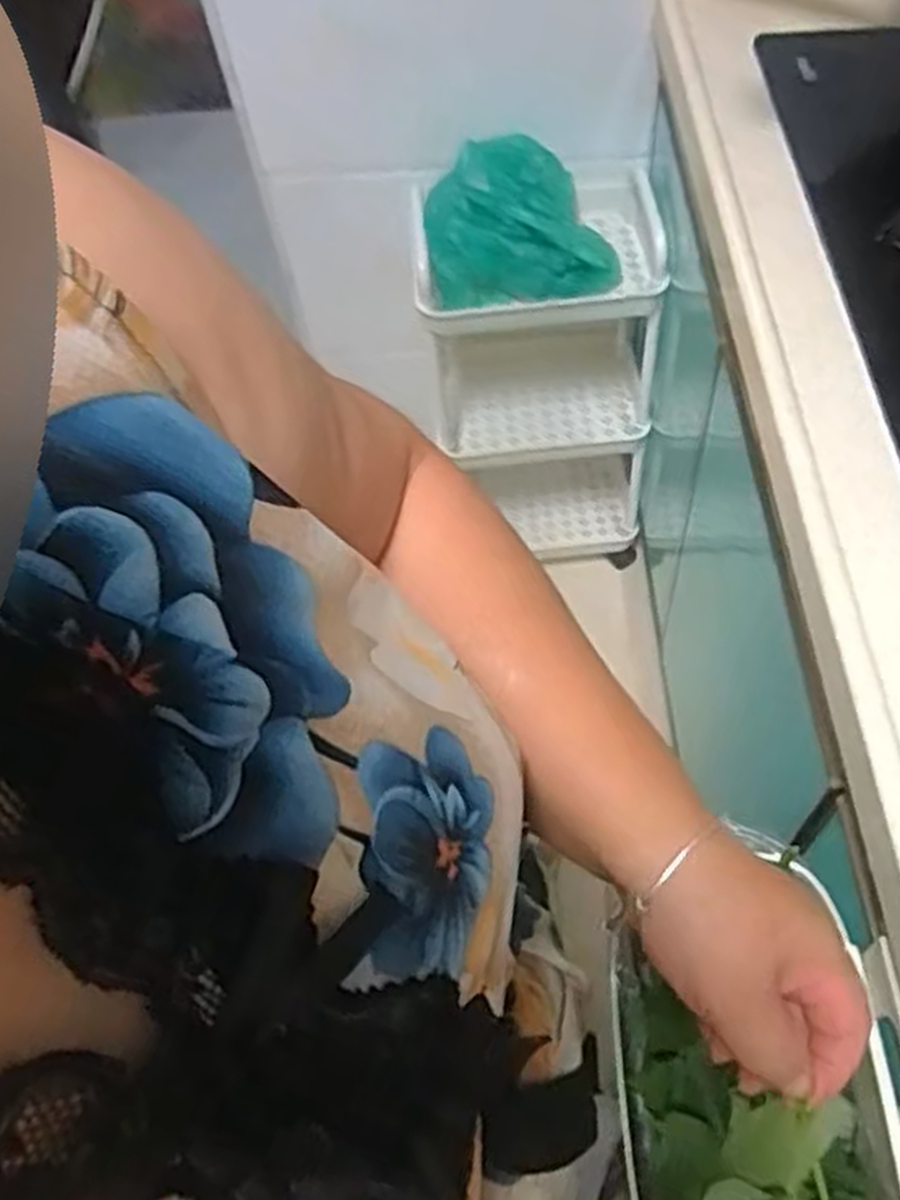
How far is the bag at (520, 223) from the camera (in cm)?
112.3
